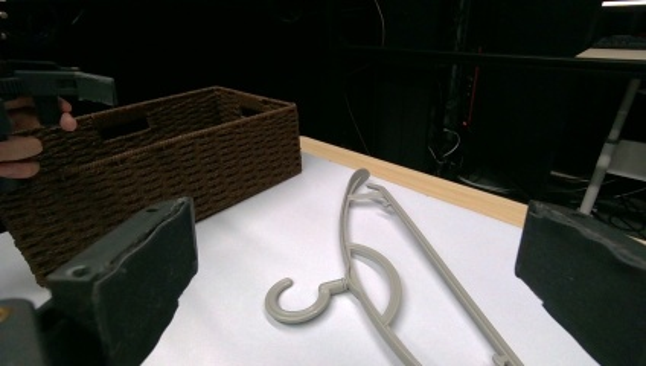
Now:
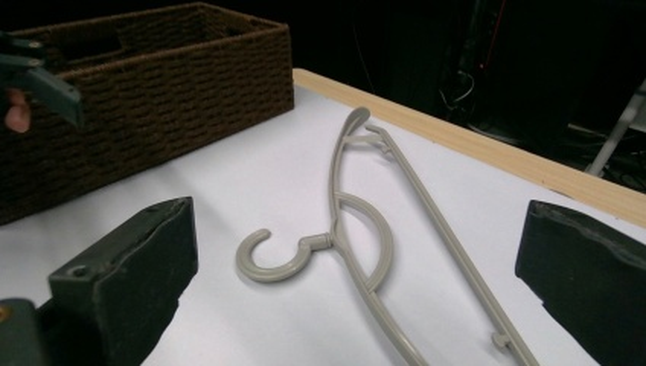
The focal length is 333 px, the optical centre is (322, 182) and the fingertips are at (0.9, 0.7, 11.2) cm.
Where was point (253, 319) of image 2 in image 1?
[285, 356]
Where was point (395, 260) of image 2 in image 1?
[404, 300]
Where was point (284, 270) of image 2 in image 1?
[308, 312]
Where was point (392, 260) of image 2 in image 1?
[401, 300]
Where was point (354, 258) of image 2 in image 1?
[368, 298]
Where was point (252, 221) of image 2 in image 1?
[276, 272]
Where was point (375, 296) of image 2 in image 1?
[389, 329]
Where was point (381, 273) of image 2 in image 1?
[393, 311]
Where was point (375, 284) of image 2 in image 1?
[388, 319]
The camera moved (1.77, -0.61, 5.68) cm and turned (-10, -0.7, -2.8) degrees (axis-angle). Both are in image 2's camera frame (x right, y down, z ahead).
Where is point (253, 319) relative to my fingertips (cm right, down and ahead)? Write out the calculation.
In image 1: (285, 356)
Lens distortion: small
With the camera's turn undone = (285, 356) rotated by (10, 0.7, 2.8) degrees = (285, 286)
Disparity in y = 286 − 319 = -33 px
Pixels from centre = 286 − 182 = 104 px
Depth = (focal length × move down − pixels from centre × move ahead) ÷ disparity = (333 × (-0.61) − 104 × 5.68) ÷ (-33) = (-203.13 − 590.72) ÷ (-33) = -793.85 ÷ (-33) = 24.1 cm
Right of the camera = (x − centre x) × depth ÷ focal length = (253 − 322) × 24.1 ÷ 333 = -5.0 cm
Down from the camera = (y − centre y) × depth ÷ focal length = (319 − 182) × 24.1 ÷ 333 = 9.9 cm
From the fingertips = (right, down, depth) − fingertips = (-5.0, 9.9, 24.1) − (0.9, 0.7, 11.2) = (-5.9, 9.2, 12.9) cm
Between the fingers? no
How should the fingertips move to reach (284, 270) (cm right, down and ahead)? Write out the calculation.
In image 1: (308, 312)
Lens distortion: small
With the camera's turn undone = (308, 312) rotated by (10, 0.7, 2.8) degrees = (308, 248)
Disparity in x = 308 − 284 = 24 px
Pixels from centre = 308 − 322 = -14 px
Depth = (focal length × move right − pixels from centre × move ahead) ÷ disparity = (333 × 1.77 − (-14) × 5.68) ÷ 24 = (589.41 − (-79.52)) ÷ 24 = 668.93 ÷ 24 = 27.9 cm
Right of the camera = (x − centre x) × depth ÷ focal length = (284 − 322) × 27.9 ÷ 333 = -3.2 cm
Down from the camera = (y − centre y) × depth ÷ focal length = (270 − 182) × 27.9 ÷ 333 = 7.4 cm
From the fingertips = (right, down, depth) − fingertips = (-3.2, 7.4, 27.9) − (0.9, 0.7, 11.2) = (-4.1, 6.7, 16.7) cm
Between the fingers? no
